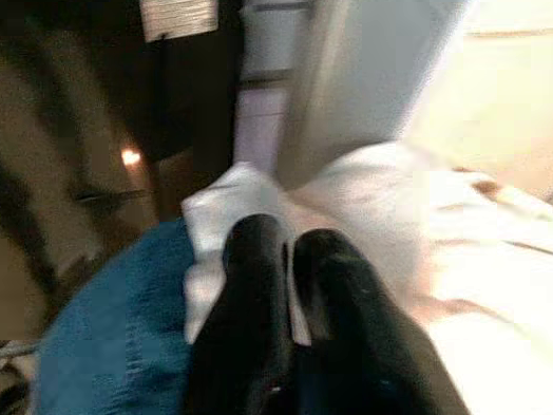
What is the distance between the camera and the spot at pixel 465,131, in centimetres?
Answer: 30.5 centimetres
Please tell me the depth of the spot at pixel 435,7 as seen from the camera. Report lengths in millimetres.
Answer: 255 millimetres
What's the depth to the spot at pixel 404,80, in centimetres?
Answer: 29.2 centimetres
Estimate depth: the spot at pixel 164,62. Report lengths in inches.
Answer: 16.1 inches
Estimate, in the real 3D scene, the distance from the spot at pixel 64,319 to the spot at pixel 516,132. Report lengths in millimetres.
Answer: 326 millimetres
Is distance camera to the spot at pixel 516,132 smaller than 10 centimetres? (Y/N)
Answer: N
